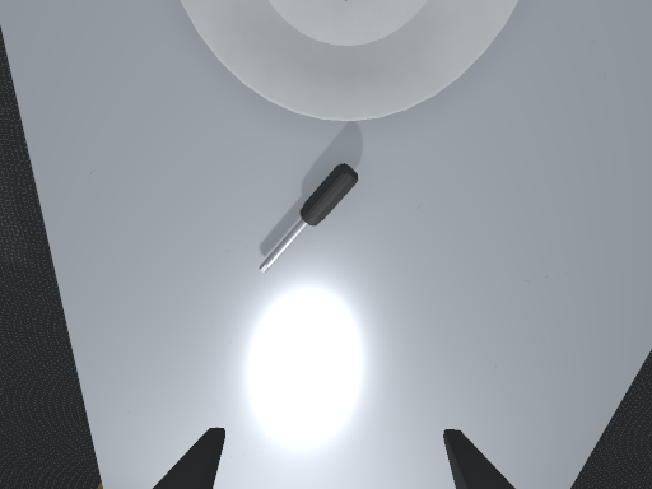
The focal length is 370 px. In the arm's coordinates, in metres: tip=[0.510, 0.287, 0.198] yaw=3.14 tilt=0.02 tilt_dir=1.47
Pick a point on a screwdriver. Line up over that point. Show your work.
Screwdriver: at (317, 208)
Spot straight below the gripper: (333, 202)
Offset right in the picture ≈ -0.015 m
Offset up in the picture ≈ -0.005 m
Picture right, in the arm's axes = (cos(yaw), sin(yaw)) = (cos(3.14), sin(3.14)) = (-1.000, 0.002)
Picture up, in the arm's axes = (-sin(yaw), cos(yaw)) = (-0.002, -1.000)
Move = offset right × picture right + offset up × picture up = -0.015 × (-1.000, 0.002) + (-0.005) × (-0.002, -1.000) = (0.015, 0.005) m
Goal = tip + move = (0.510, 0.287) + (0.015, 0.005) = (0.525, 0.292) m
Distance to move = √(0.015² + 0.005²) = 0.016 m
Lined up before the move (within 0.02 m)? 0.016 < 0.02, so yes
